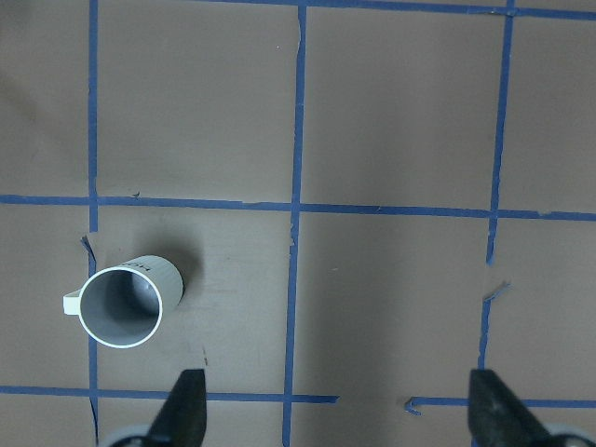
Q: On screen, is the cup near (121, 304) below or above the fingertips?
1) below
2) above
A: 2
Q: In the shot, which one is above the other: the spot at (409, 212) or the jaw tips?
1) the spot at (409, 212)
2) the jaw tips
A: 1
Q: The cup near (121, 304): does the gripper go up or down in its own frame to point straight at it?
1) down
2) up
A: 1
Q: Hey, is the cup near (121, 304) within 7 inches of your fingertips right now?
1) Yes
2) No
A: 2
